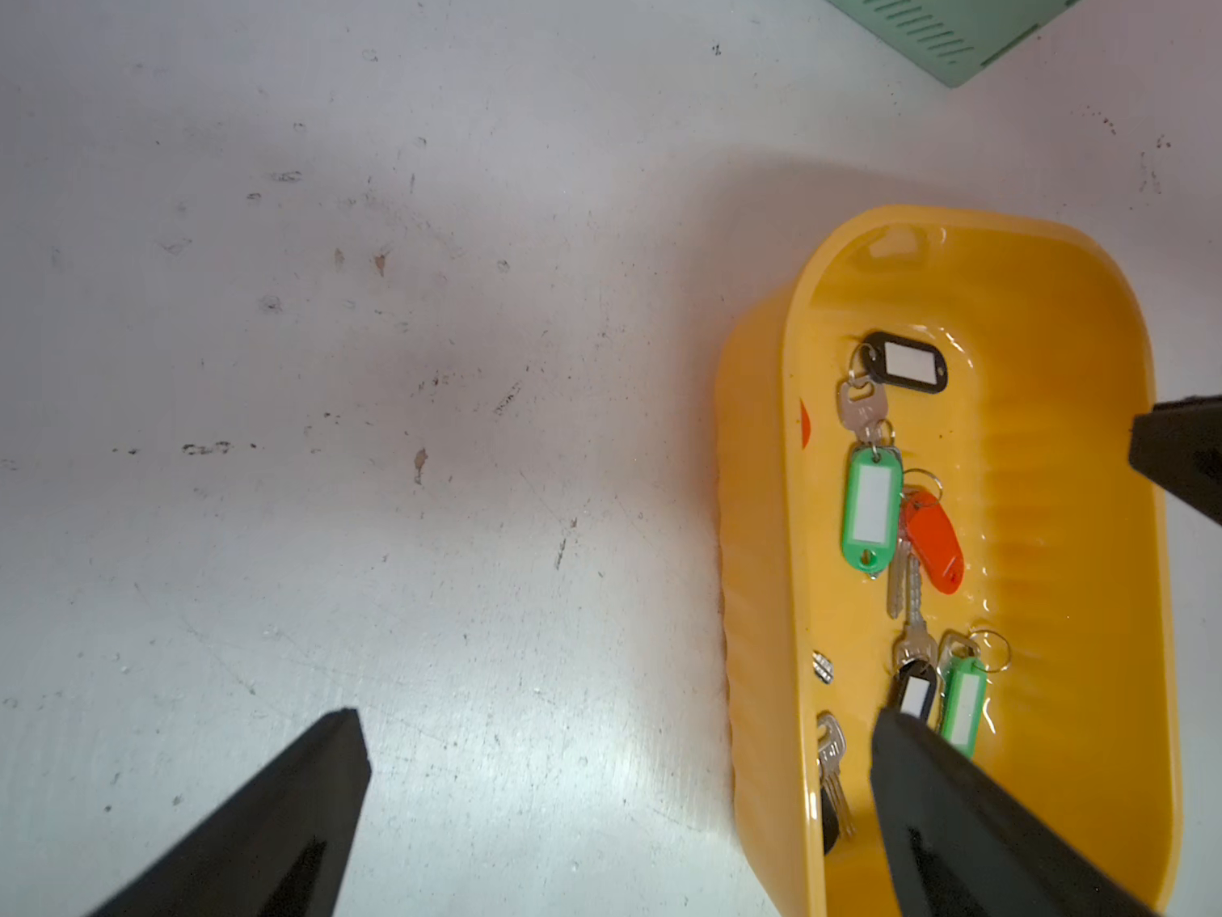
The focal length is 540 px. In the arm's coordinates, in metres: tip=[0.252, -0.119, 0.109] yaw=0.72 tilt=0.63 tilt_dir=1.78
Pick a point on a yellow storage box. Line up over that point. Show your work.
Yellow storage box: at (1012, 293)
Going straight down, the gripper lands at: (518, 615)
Error right in the picture: about 0.190 m
Error up in the picture: about 0.113 m
Picture right, in the arm's axes = (cos(yaw), sin(yaw)) = (cos(0.72), sin(0.72)) = (0.752, 0.659)
Picture up, in the arm's axes = (-sin(yaw), cos(yaw)) = (-0.659, 0.752)
Move = error right * picture right + error up * picture up = 0.190 * (0.752, 0.659) + 0.113 * (-0.659, 0.752) = (0.068, 0.210) m
Goal = tip + move = (0.252, -0.119) + (0.068, 0.210) = (0.320, 0.091) m
Length of the move = sqrt(0.068^2 + 0.210^2) = 0.221 m
Lined up already (within 0.02 m)? 0.221 >= 0.02, so no
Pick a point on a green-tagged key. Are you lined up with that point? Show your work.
Green-tagged key: at (963, 680)
Going straight down, the gripper lands at: (518, 615)
Error right in the picture: about 0.198 m
Error up in the picture: about -0.040 m
Picture right, in the arm's axes = (cos(yaw), sin(yaw)) = (cos(0.72), sin(0.72)) = (0.752, 0.659)
Picture up, in the arm's axes = (-sin(yaw), cos(yaw)) = (-0.659, 0.752)
Move = error right * picture right + error up * picture up = 0.198 * (0.752, 0.659) + (-0.040) * (-0.659, 0.752) = (0.175, 0.100) m
Goal = tip + move = (0.252, -0.119) + (0.175, 0.100) = (0.427, -0.019) m
Length of the move = sqrt(0.175^2 + 0.100^2) = 0.202 m
Lined up (within 0.02 m)? 0.202 >= 0.02, so no
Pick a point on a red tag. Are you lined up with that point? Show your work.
Red tag: at (931, 535)
Going straight down, the gripper lands at: (518, 615)
Error right in the picture: about 0.184 m
Error up in the picture: about 0.020 m
Picture right, in the arm's axes = (cos(yaw), sin(yaw)) = (cos(0.72), sin(0.72)) = (0.752, 0.659)
Picture up, in the arm's axes = (-sin(yaw), cos(yaw)) = (-0.659, 0.752)
Move = error right * picture right + error up * picture up = 0.184 * (0.752, 0.659) + 0.020 * (-0.659, 0.752) = (0.125, 0.136) m
Goal = tip + move = (0.252, -0.119) + (0.125, 0.136) = (0.377, 0.017) m
Length of the move = sqrt(0.125^2 + 0.136^2) = 0.185 m
Lined up (within 0.02 m)? 0.185 >= 0.02, so no
